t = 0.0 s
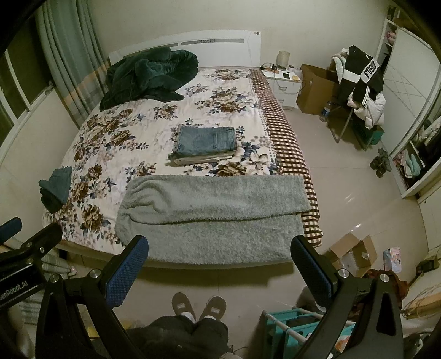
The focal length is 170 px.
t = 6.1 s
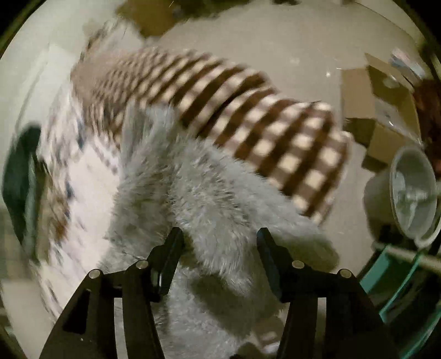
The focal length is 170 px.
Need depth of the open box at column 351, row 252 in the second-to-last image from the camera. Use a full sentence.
The open box at column 351, row 252 in the second-to-last image lies at roughly 1.48 metres from the camera.
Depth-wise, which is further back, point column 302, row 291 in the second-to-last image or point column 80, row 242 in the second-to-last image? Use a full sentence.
Of point column 302, row 291 in the second-to-last image and point column 80, row 242 in the second-to-last image, the more remote from the camera is point column 302, row 291 in the second-to-last image.
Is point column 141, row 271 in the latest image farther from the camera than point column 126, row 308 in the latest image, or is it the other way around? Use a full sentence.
Between point column 141, row 271 in the latest image and point column 126, row 308 in the latest image, the one lying at greater depth is point column 141, row 271 in the latest image.
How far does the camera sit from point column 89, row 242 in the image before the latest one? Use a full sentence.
Point column 89, row 242 in the image before the latest one sits 1.07 metres from the camera.
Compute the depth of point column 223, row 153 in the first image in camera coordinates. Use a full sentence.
In camera coordinates, point column 223, row 153 in the first image has a depth of 1.33 metres.
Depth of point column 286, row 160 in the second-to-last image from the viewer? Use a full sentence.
Along the camera's viewing axis, point column 286, row 160 in the second-to-last image is 1.34 metres out.
